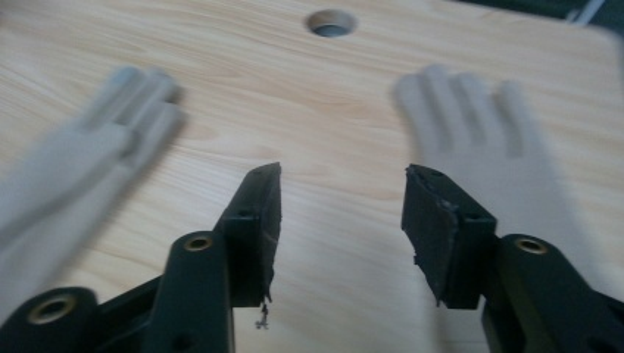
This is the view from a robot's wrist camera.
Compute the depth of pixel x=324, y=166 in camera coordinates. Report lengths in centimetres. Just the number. 21.2
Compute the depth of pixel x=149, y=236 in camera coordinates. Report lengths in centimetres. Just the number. 18.5
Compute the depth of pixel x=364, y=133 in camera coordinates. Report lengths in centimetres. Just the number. 22.7
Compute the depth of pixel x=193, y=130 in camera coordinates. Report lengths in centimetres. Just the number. 23.1
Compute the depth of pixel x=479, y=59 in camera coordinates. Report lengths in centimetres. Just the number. 27.3
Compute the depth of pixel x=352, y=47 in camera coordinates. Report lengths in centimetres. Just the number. 28.4
